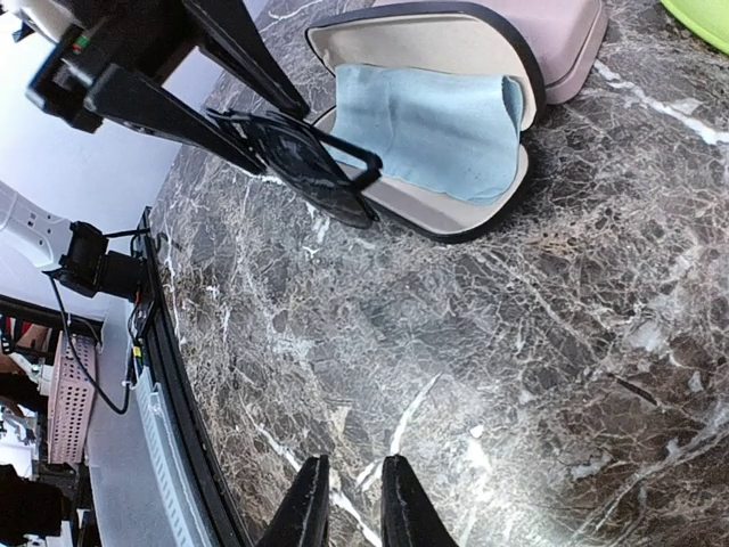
The distance from the camera to the spot at pixel (374, 108) exceeds that to the spot at pixel (267, 136) by 3 in.
Judging by eye, the spot at pixel (509, 154) is 6 in from the camera.
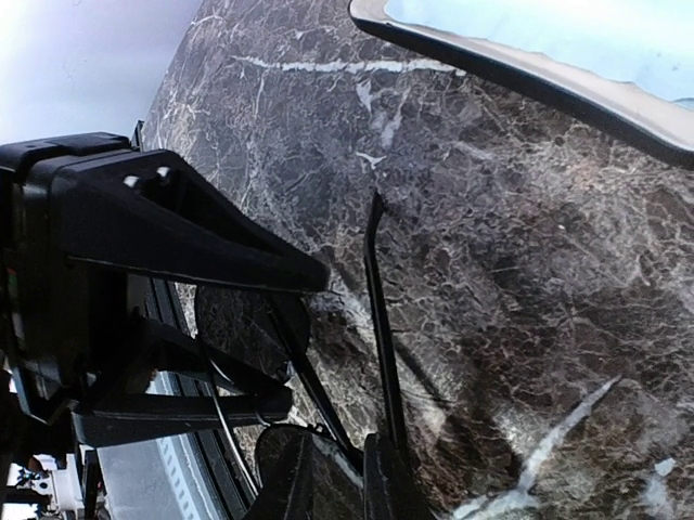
The distance from the camera to the spot at pixel (166, 41) exceeds that to the spot at pixel (498, 310) by 14 in.
Judging by eye, the spot at pixel (428, 325) is 5 in from the camera.
